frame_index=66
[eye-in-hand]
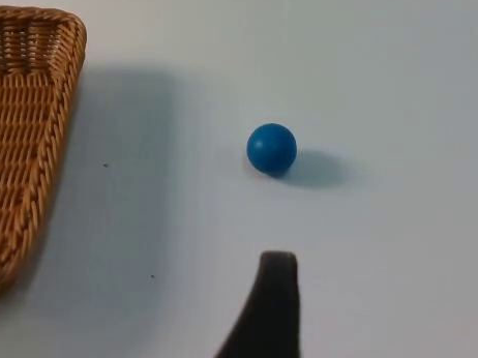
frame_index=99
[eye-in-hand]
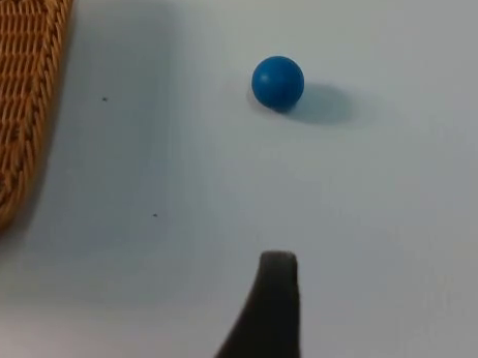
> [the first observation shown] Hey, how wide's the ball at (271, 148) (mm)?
43mm
